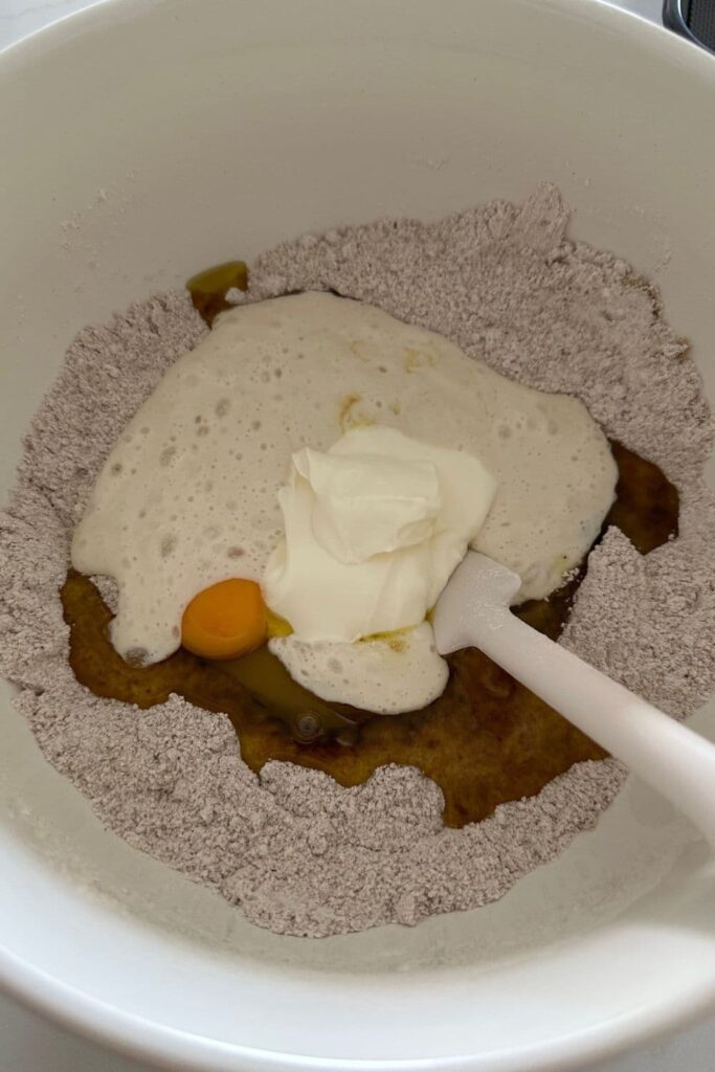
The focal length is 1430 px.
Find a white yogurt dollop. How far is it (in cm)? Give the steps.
Position in the image: (373, 533)
Edge pixels: (283, 617), (461, 451)
Size in the image = √((461 − 283)² + (617 − 451)²) = 243 px
Real size ≈ 9.6 cm
Distance = focal length × real size ÷ size in the image = 1430 × 9.6 ÷ 243 = 56.5 cm
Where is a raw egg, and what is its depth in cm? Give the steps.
Position in the image: (225, 620)
Edge pixels: (184, 646), (262, 595)
Size in the image = √((262 − 184)² + (646 − 595)²) = 93 px
Real size ≈ 3.7 cm
Distance = focal length × real size ÷ size in the image = 1430 × 3.7 ÷ 93 = 56.9 cm
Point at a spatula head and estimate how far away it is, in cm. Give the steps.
Position in the image: (473, 601)
Edge pixels: (439, 651), (498, 564)
Size in the image = √((498 − 439)² + (651 − 564)²) = 105 px
Real size ≈ 4.1 cm
Distance = focal length × real size ÷ size in the image = 1430 × 4.1 ÷ 105 = 55.8 cm
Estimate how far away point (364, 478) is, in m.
0.565
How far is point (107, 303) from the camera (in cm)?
56.2
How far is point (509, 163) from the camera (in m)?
0.547
